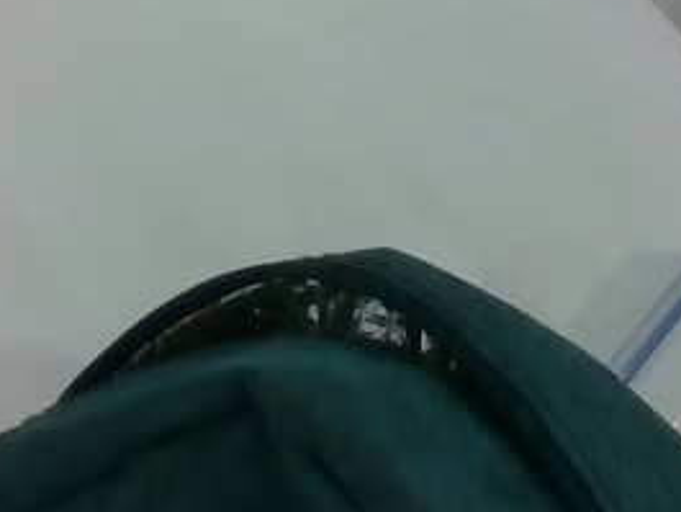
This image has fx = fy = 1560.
Prompt: If I'm looking through this camera, how far away is point column 461, row 253 in inches?
Response: 23.4 in

Prompt: How far does point column 355, row 222 lie from the point of view of this shot in inches?
Response: 22.4 in

Prompt: Could you figure out which of point column 196, row 279 and point column 592, row 338 is farther away?
Response: Point column 592, row 338

Prompt: What is the distance between the camera and point column 98, row 297 in inches?
Response: 18.3 in

